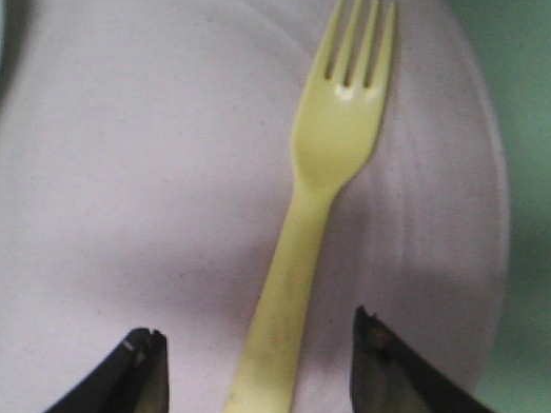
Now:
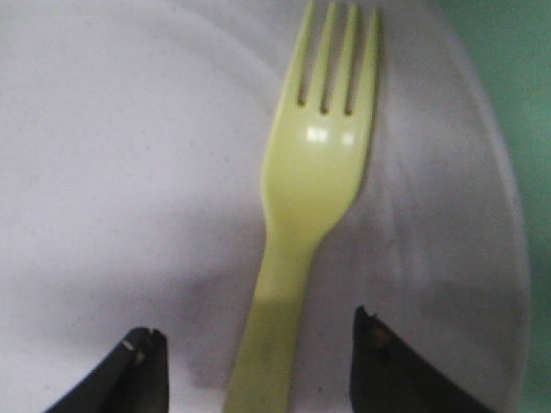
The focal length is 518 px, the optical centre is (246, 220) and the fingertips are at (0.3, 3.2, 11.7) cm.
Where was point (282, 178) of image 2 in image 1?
[308, 137]
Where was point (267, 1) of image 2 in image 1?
out of view
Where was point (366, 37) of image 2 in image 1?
[384, 25]
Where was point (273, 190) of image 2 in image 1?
[301, 148]
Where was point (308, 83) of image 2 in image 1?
[334, 62]
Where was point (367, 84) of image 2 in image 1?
[383, 64]
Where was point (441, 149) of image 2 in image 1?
[443, 117]
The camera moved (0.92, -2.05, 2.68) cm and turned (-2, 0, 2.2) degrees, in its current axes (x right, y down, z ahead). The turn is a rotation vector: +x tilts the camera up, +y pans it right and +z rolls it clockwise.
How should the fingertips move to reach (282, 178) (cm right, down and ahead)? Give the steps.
Same point in image 1: (308, 137)
Lens distortion: small
Without the rotation = (308, 137) rotated by (2, 0, -2.2) degrees = (305, 116)
Parallax in y = 116 - 178 = -62 px
Pixels from centre = 116 - 220 = -104 px
Depth = (focal length * move down - pixels from centre * move ahead) / parallax = (518 * (-2.05) - (-104) * 2.68) / (-62) = (-1061.9 - (-278.72)) / (-62) = -783.18 / (-62) = 12.6 cm
Right of the camera = (x - centre x) * depth / focal length = (282 - 246) * 12.6 / 518 = 0.9 cm
Down from the camera = (y - centre y) * depth / focal length = (178 - 220) * 12.6 / 518 = -1.0 cm
Offset = (right, down, depth) - fingertips = (0.9, -1.0, 12.6) - (0.3, 3.2, 11.7) = (0.6, -4.2, 0.9) cm
Would the fingertips close on that exact spot? no
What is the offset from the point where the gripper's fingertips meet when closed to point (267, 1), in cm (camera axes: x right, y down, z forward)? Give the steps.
Same point in image 1: out of view, so can't triangulate
Depth: about 13.2 cm
Right of the camera = (x - centre x) * depth / focal length = (267 - 246) * 13.2 / 518 = 0.5 cm
Down from the camera = (y - centre y) * depth / focal length = (1 - 220) * 13.2 / 518 = -5.6 cm
Offset = (right, down, depth) - fingertips = (0.5, -5.6, 13.2) - (0.3, 3.2, 11.7) = (0.2, -8.8, 1.5) cm
Would the fingertips close on that exact spot? no
